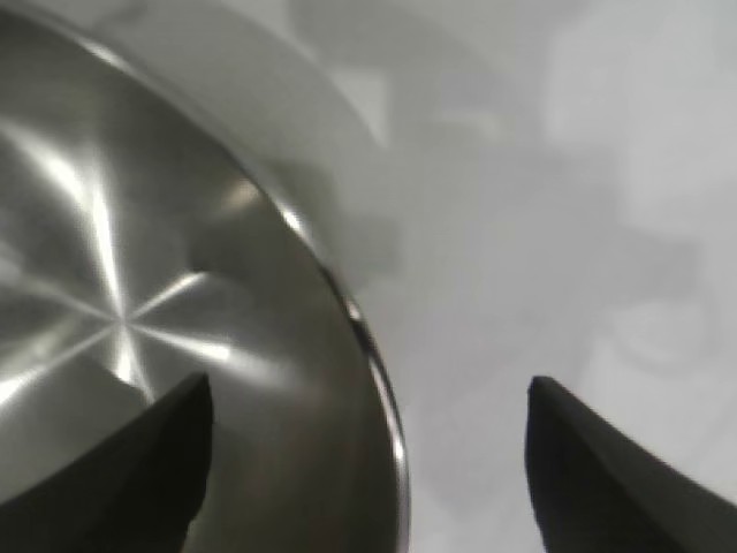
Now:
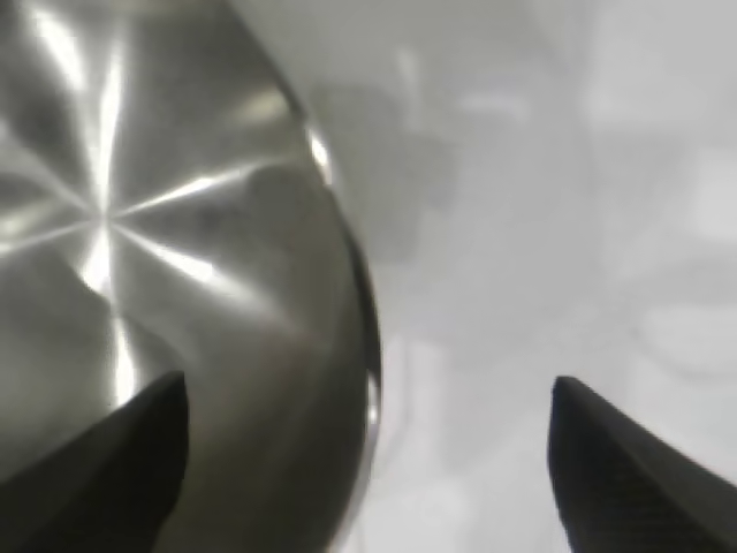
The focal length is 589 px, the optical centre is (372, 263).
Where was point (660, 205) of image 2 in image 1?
[355, 278]
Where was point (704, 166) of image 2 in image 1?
[372, 241]
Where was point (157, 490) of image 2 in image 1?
on the gripper
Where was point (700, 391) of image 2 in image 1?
[453, 415]
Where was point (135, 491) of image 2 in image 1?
on the gripper
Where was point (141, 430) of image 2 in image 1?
on the gripper
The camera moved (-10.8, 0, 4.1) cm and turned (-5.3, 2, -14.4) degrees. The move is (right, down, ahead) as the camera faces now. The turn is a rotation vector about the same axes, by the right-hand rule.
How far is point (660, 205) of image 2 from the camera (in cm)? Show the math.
Match in image 1: (355, 278)
Lens distortion: small
Without the rotation = (355, 278) rotated by (5.3, -2, 14.4) degrees = (338, 217)
Parallax in x = 338 - 660 = -322 px
Pixels from centre = 338 - 372 = -34 px
Depth = (focal length * move right - pixels from centre * move ahead) / parallax = (589 * (-10.8) - (-34) * 4.1) / (-322) = (-6361.2 - (-139.4)) / (-322) = -6221.8 / (-322) = 19.3 cm
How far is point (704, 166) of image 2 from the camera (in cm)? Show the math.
Match in image 1: (372, 241)
Lens distortion: small
Without the rotation = (372, 241) rotated by (5.3, -2, 14.4) degrees = (364, 185)
Parallax in x = 364 - 704 = -340 px
Pixels from centre = 364 - 372 = -8 px
Depth = (focal length * move right - pixels from centre * move ahead) / parallax = (589 * (-10.8) - (-8) * 4.1) / (-340) = (-6361.2 - (-32.8)) / (-340) = -6328.4 / (-340) = 18.6 cm
